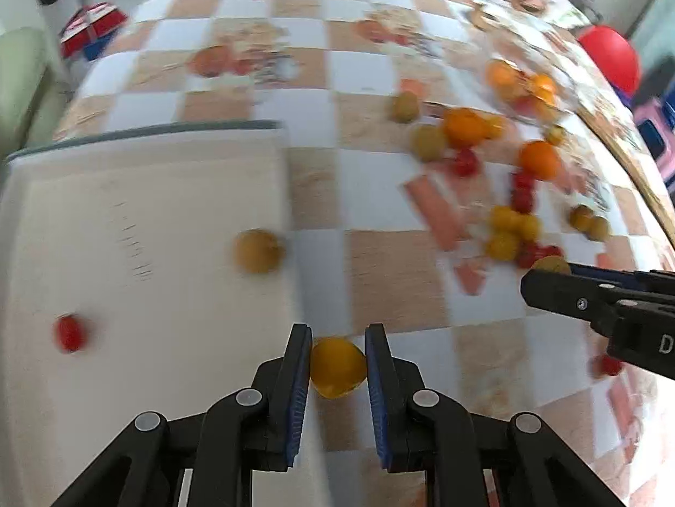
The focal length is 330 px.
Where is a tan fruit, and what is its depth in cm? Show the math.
Pixel: (257, 252)
Edges: (233, 251), (285, 251)
Apparent span = 285 - 233 = 52 px
Physical span ≈ 2.8 cm
Distance = focal length * physical span / apparent span = 330 * 2.8 / 52 = 17.8 cm
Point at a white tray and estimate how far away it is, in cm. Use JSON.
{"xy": [146, 203], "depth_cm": 18.8}
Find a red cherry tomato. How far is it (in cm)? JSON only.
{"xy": [70, 333], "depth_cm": 13.4}
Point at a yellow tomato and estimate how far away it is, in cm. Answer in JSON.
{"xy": [337, 367], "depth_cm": 10.9}
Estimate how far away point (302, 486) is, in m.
0.145
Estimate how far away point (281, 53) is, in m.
0.273
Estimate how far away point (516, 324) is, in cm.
20.2
